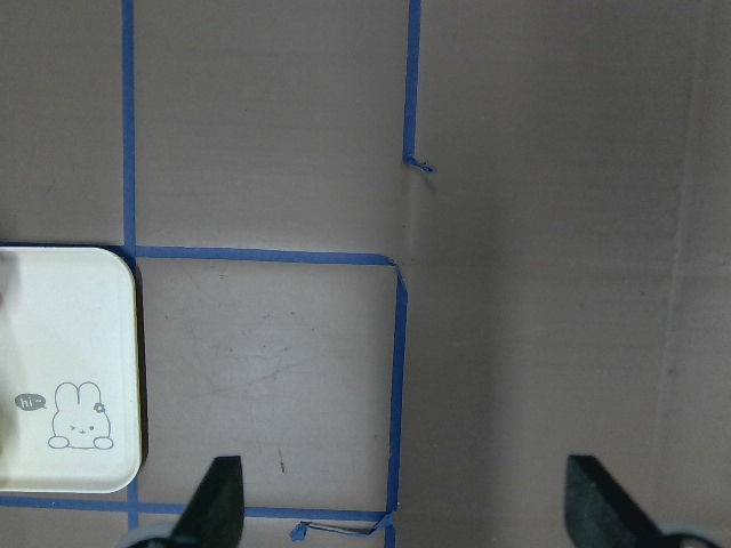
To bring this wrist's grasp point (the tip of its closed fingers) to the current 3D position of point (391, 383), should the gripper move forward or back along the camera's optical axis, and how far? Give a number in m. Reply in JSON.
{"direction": "forward", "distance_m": 0.319}

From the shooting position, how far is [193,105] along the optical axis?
45.2 centimetres

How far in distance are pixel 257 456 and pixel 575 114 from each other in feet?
1.354

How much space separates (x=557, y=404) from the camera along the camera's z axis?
0.480 meters

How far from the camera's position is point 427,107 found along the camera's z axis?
450 millimetres

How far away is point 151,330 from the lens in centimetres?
47.5

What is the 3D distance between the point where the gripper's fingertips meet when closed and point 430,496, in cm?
36.4

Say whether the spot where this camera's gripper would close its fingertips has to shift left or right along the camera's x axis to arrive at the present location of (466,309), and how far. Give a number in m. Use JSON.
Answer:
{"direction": "right", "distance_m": 0.075}

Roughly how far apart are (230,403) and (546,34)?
1.385 ft

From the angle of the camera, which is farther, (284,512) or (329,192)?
(284,512)

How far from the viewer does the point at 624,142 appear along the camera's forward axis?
453mm

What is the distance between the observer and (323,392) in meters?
0.480

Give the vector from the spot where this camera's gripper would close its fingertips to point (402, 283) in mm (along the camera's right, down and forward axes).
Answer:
(18, -51, 308)

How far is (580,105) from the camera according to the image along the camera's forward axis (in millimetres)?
450

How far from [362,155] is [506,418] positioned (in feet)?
0.881

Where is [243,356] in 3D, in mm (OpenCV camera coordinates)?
(-112, 73, 477)

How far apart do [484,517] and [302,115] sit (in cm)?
40.0

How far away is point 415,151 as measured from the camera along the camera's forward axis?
1.492 ft

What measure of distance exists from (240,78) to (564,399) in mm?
401

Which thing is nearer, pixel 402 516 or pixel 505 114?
pixel 505 114

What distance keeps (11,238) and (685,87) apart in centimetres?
59.7

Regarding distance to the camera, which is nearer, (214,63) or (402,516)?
(214,63)

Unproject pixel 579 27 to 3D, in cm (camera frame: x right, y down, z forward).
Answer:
(17.7, -20.8, 44.2)

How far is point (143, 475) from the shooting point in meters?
0.491

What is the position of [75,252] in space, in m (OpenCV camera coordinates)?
(-0.256, -0.020, 0.463)
